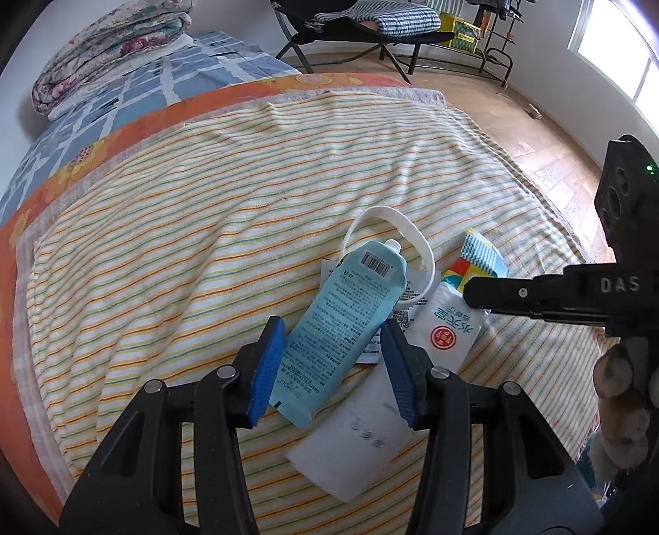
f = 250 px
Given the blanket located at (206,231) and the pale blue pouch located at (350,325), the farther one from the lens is the blanket.
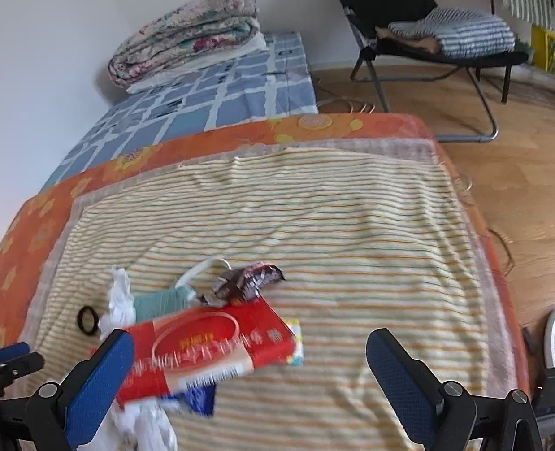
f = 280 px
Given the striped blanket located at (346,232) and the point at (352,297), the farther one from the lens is the striped blanket located at (346,232).
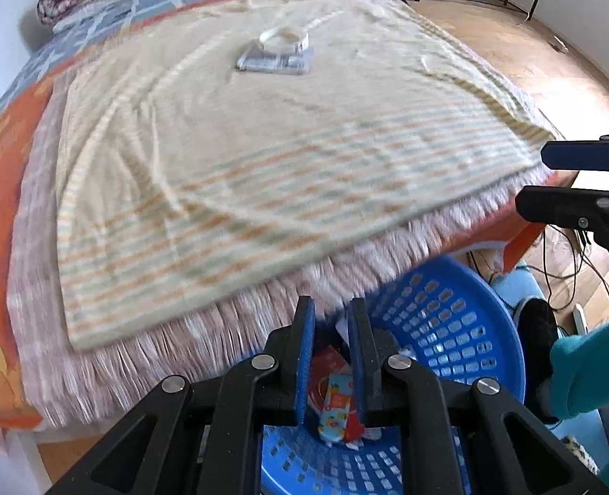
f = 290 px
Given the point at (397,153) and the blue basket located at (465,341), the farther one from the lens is the blue basket located at (465,341).
